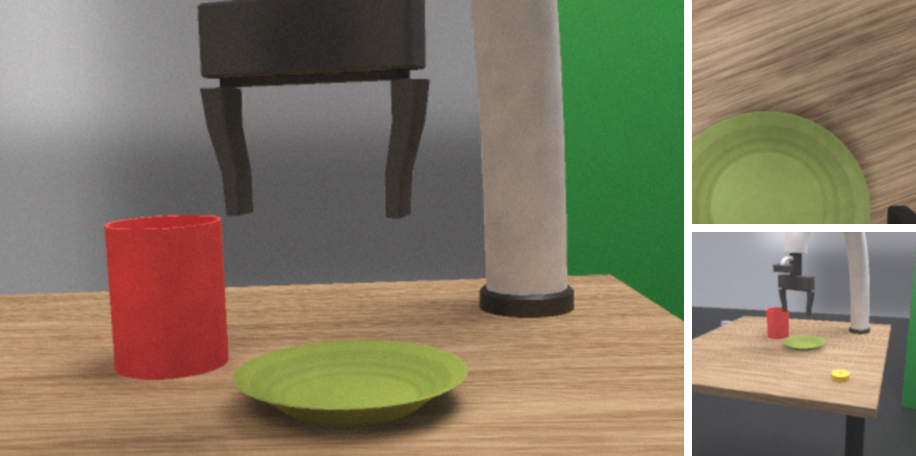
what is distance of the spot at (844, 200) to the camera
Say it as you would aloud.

two hundred seventy-four millimetres

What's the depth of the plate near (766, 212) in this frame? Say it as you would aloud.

two hundred seventy-eight millimetres

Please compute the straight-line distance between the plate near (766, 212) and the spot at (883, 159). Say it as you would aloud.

one hundred three millimetres

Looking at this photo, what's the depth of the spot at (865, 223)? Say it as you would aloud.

two hundred sixty-eight millimetres

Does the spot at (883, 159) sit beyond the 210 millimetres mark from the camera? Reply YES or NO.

YES

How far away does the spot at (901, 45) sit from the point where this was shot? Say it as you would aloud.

two hundred eighty millimetres

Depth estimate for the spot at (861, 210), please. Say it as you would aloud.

two hundred sixty-nine millimetres

